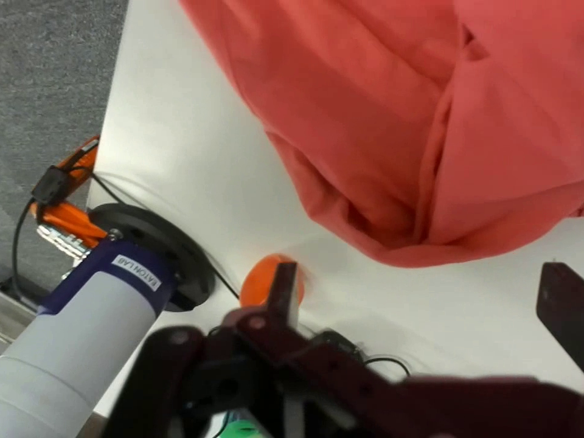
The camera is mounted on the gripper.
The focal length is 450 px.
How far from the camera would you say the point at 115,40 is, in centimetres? about 131.4 cm
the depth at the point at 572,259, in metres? about 0.326 m
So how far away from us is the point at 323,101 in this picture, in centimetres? about 29.1 cm
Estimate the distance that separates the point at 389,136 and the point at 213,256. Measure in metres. about 0.262 m
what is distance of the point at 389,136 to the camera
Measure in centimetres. about 29.4 cm
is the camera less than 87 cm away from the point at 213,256 yes
